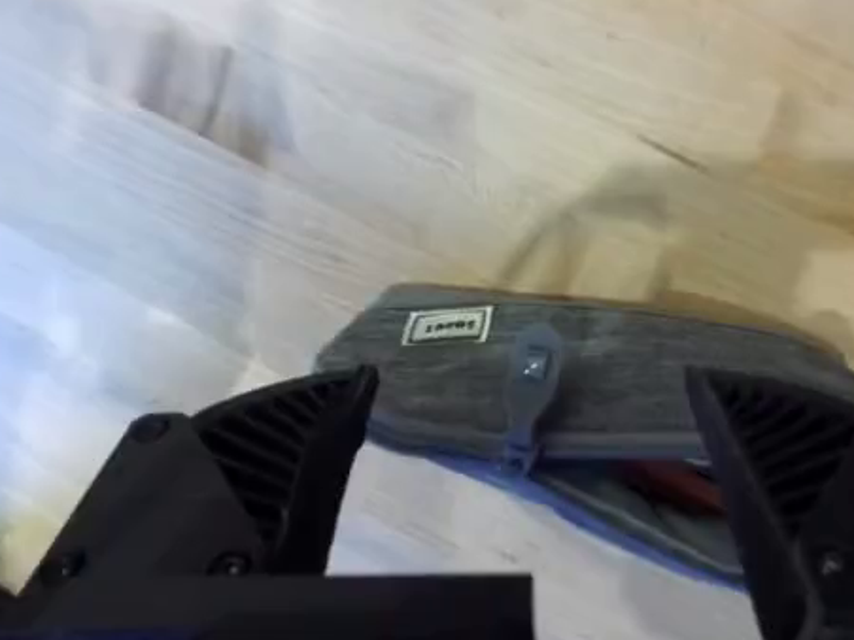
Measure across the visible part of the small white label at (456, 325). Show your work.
Real span ≈ 3.7 cm
Opposite edges: (406, 328), (491, 323)
Apparent span = √((491 - 406)² + (328 - 323)²) = 85 px
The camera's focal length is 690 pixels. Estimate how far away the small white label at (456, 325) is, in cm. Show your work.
Depth = focal length × real span / apparent span = 690 × 3.7 / 85 = 30.0 cm
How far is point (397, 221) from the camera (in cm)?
33.4
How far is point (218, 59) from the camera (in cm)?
33.9
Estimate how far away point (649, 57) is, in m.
0.307
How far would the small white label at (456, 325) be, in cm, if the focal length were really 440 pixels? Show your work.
Depth = focal length × real span / apparent span = 440 × 3.7 / 85 = 19.2 cm
